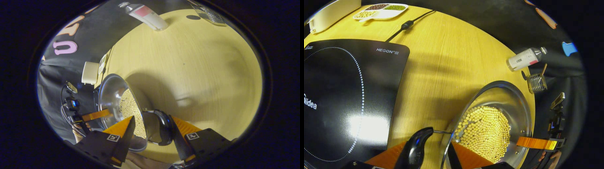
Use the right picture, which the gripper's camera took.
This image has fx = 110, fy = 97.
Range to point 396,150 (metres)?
In camera coordinates, point 396,150 has a depth of 0.084 metres.
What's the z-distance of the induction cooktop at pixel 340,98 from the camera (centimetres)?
The camera is separated from the induction cooktop at pixel 340,98 by 7.0 centimetres.
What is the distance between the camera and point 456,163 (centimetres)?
Point 456,163 appears at a camera distance of 7.8 centimetres.
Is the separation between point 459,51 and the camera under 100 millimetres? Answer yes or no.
No.
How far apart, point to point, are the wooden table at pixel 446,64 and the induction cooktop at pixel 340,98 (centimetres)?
The 3D distance between the wooden table at pixel 446,64 and the induction cooktop at pixel 340,98 comes to 20.6 centimetres.
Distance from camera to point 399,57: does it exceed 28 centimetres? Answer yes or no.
No.
